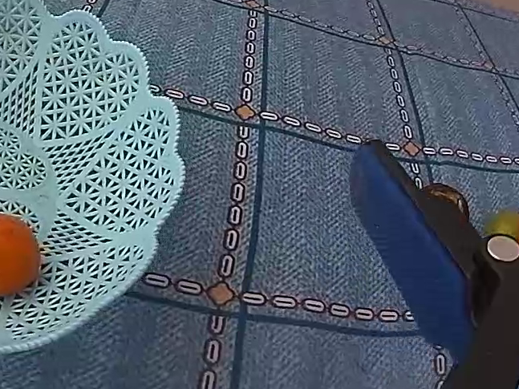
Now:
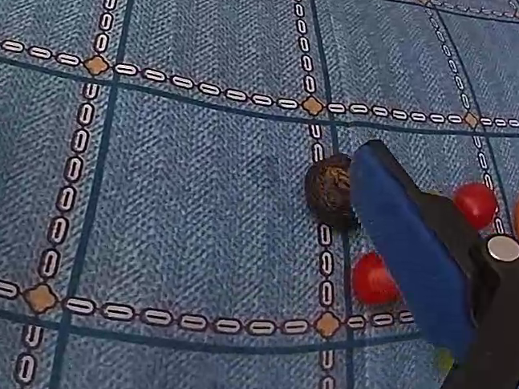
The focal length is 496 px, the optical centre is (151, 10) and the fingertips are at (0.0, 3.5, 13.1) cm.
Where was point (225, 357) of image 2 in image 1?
[363, 338]
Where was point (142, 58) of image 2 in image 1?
[281, 107]
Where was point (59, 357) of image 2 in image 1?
[240, 340]
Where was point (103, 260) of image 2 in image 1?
[269, 262]
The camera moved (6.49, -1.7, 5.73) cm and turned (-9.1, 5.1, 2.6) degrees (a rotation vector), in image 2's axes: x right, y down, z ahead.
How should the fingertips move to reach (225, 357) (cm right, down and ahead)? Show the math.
Same point in image 1: (363, 338)
Lens distortion: too large to triangulate
Depth by eye ≈ 16.9 cm
Right of the camera ≈ 3.1 cm
Down from the camera ≈ 14.6 cm
Offset = (right, down, depth) − fingertips = (3.1, 14.6, 16.9) − (0.0, 3.5, 13.1) = (3.1, 11.1, 3.8) cm
Would closing now pinch that exact spot? no
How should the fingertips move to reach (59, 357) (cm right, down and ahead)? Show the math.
Same point in image 1: (240, 340)
Lens distortion: too large to triangulate
Depth by eye ≈ 15.7 cm
Right of the camera ≈ -3.6 cm
Down from the camera ≈ 13.6 cm
Offset = (right, down, depth) − fingertips = (-3.6, 13.6, 15.7) − (0.0, 3.5, 13.1) = (-3.6, 10.1, 2.6) cm
Would closing now pinch that exact spot? no
